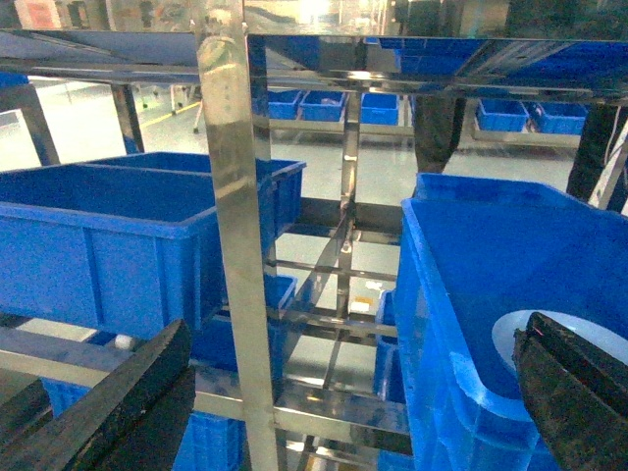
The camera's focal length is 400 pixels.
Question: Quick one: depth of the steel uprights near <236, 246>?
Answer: Roughly 343 mm.

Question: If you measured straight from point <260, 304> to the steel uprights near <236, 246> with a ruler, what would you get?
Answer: Roughly 63 mm.

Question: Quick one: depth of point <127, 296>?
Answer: Roughly 508 mm.

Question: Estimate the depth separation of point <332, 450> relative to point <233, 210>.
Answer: Roughly 600 mm.

